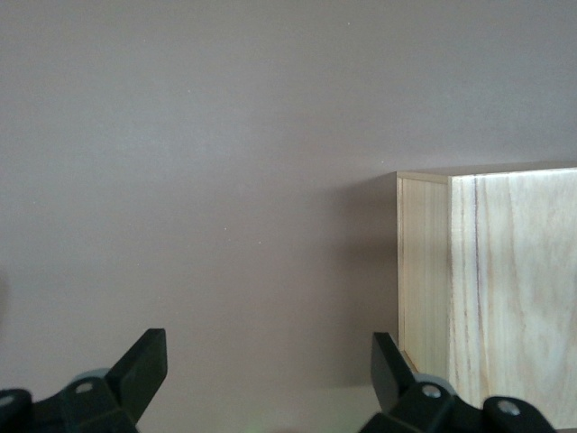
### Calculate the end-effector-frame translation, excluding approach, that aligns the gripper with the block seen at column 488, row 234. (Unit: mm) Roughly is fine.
245 mm to the right, then 24 mm up

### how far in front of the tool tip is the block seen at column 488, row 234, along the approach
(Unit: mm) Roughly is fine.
approx. 254 mm

